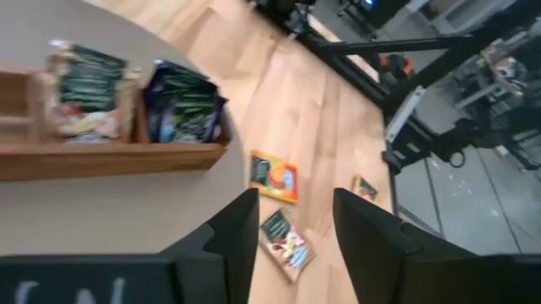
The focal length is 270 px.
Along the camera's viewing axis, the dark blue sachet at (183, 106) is 26.9 centimetres out.
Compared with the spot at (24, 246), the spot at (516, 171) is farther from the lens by 459.5 centimetres.
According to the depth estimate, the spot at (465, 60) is 58.2 centimetres from the camera.
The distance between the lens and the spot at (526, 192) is 447.5 centimetres.
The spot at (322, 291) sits 33.6 centimetres from the camera.
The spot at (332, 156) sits 48.7 centimetres from the camera.
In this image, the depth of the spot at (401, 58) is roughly 199.3 centimetres.
